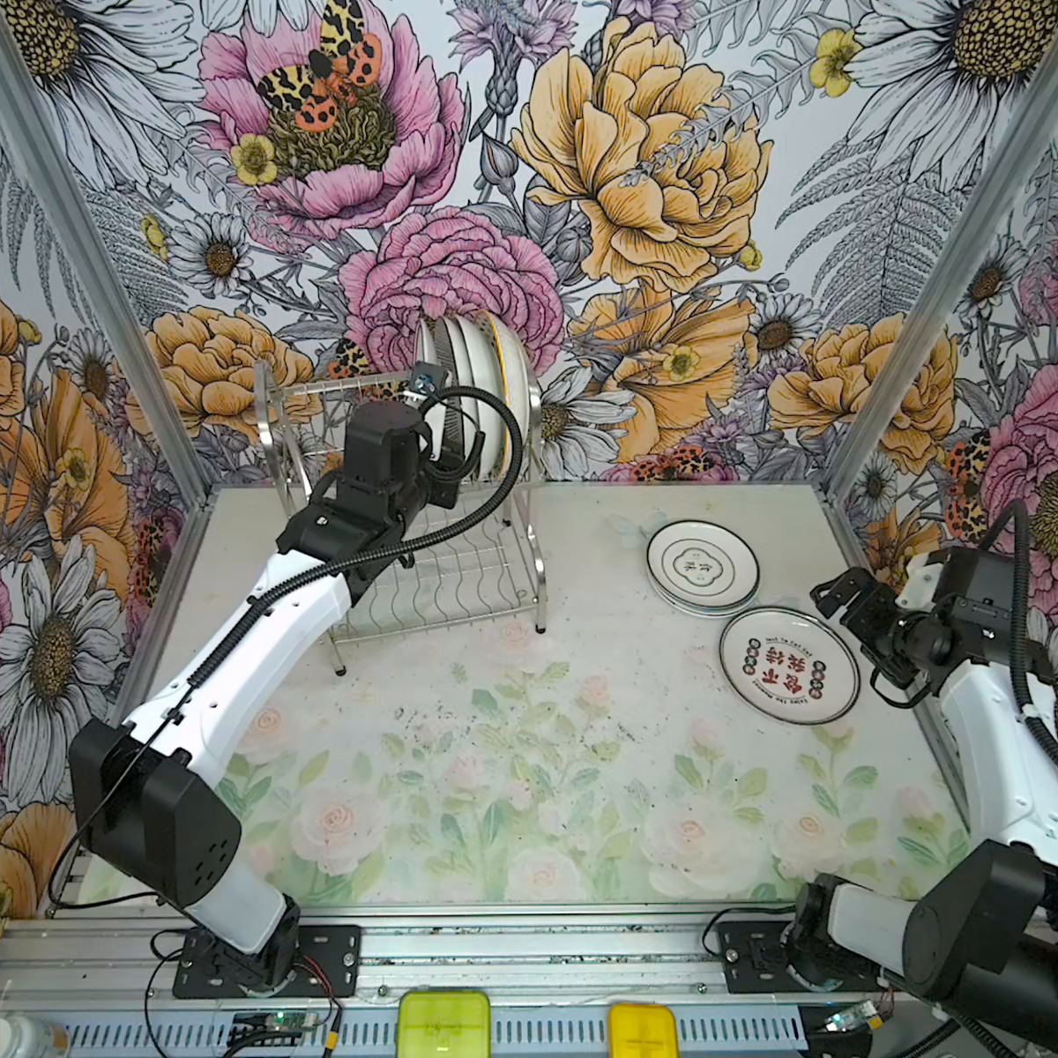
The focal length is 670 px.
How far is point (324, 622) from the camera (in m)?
0.538
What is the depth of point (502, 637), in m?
1.036
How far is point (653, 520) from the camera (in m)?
1.195
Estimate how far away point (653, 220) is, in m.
0.916
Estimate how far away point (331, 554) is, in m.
0.539
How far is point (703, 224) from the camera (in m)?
0.918
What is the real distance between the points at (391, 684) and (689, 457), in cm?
68.7
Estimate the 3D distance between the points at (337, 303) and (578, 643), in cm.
62.8
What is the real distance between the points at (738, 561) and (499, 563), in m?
0.396
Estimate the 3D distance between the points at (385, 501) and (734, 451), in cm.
85.7
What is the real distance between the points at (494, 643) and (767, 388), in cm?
62.4
